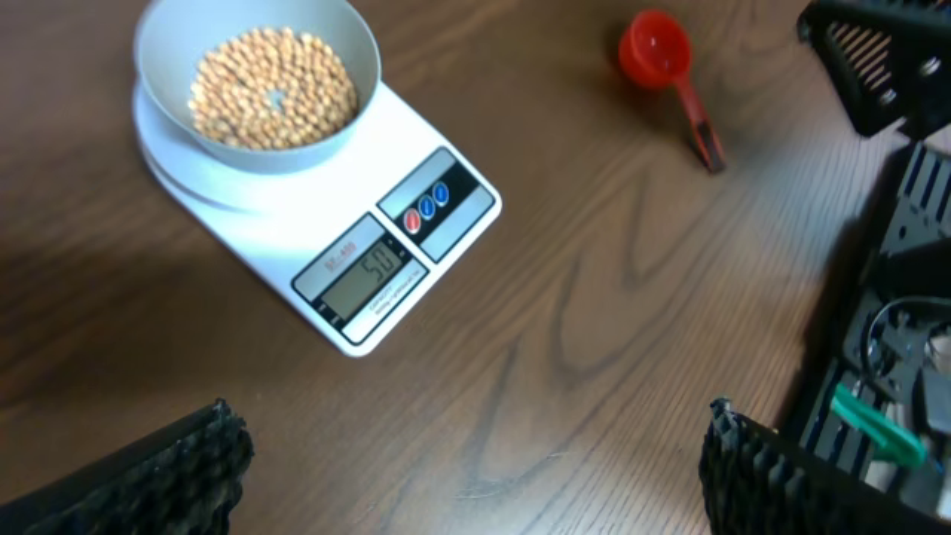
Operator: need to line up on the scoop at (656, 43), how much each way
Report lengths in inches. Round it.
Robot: Right by 6 inches; up by 3 inches
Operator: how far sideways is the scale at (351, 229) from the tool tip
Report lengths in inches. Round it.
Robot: Left by 3 inches
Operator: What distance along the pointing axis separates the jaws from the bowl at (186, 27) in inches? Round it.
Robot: 9 inches
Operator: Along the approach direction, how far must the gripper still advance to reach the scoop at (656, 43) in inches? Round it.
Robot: 16 inches
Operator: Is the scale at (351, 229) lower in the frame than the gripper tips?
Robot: No
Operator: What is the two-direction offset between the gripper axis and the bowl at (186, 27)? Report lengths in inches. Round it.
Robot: Left by 6 inches; up by 3 inches
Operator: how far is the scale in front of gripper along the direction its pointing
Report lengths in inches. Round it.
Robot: 8 inches
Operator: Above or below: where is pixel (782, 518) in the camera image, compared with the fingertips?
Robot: Below
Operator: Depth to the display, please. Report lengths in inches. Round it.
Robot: 12 inches
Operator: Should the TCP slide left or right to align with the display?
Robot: Left
